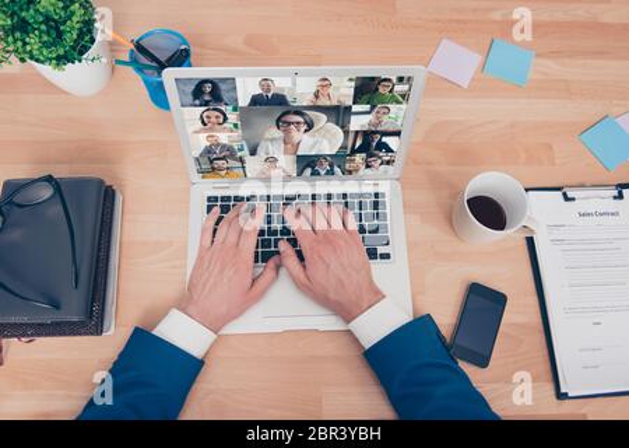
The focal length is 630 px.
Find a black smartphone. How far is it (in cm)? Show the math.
Location: (478, 325)
Edges: (468, 361), (487, 287)
Size in pixels = √((487 - 468)² + (361 - 287)²) = 76 px
True size ≈ 10.6 cm
Distance = focal length × true size / size in pixels = 630 × 10.6 / 76 = 87.9 cm
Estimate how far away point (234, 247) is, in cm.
89.1
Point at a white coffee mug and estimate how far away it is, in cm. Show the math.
Location: (503, 198)
Edges: (453, 223), (526, 195)
Size in pixels = √((526 - 453)² + (223 - 195)²) = 78 px
True size ≈ 10.8 cm
Distance = focal length × true size / size in pixels = 630 × 10.8 / 78 = 87.2 cm
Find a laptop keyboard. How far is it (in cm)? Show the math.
Location: (280, 228)
Edges: (206, 212), (389, 224)
Size in pixels = √((389 - 206)² + (224 - 212)²) = 183 px
True size ≈ 26.6 cm
Distance = focal length × true size / size in pixels = 630 × 26.6 / 183 = 91.6 cm
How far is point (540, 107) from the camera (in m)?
1.013
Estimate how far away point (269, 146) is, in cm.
85.8
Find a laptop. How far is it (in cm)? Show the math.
Location: (301, 164)
Edges: (228, 69), (410, 312)
Size in pixels = √((410 - 228)² + (312 - 69)²) = 304 px
True size ≈ 41.1 cm
Distance = focal length × true size / size in pixels = 630 × 41.1 / 304 = 85.2 cm
